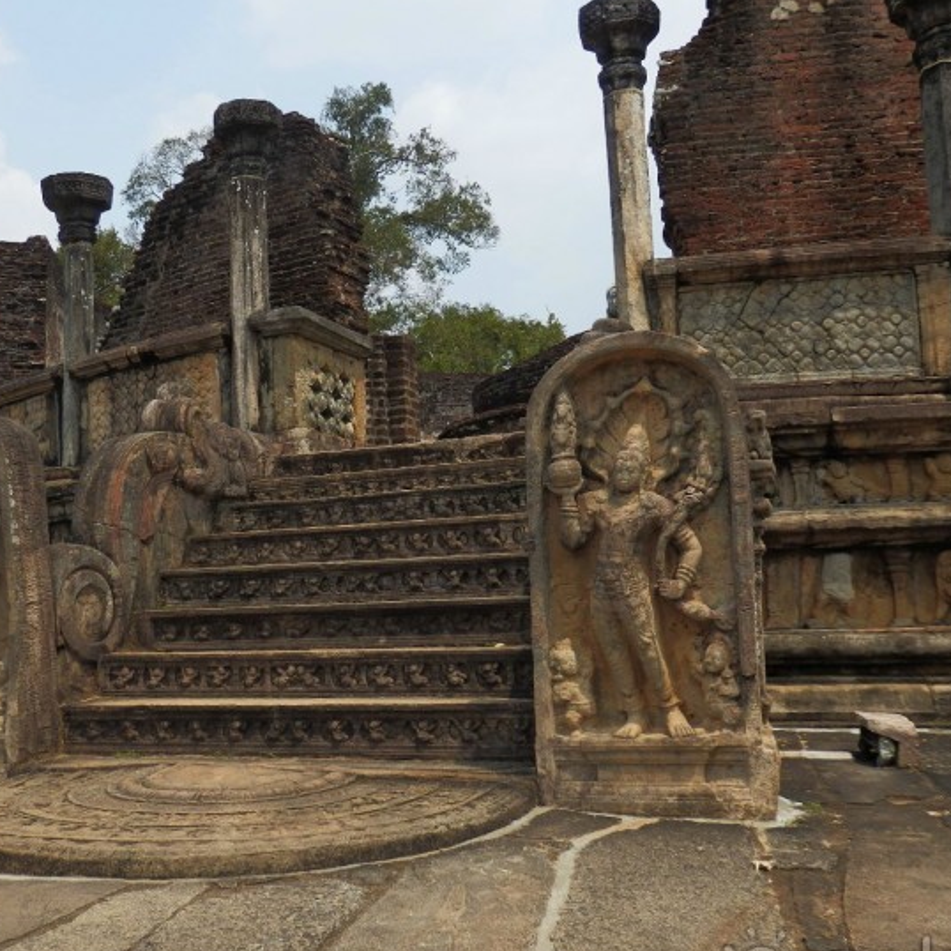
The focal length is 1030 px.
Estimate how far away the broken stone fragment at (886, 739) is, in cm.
396.5
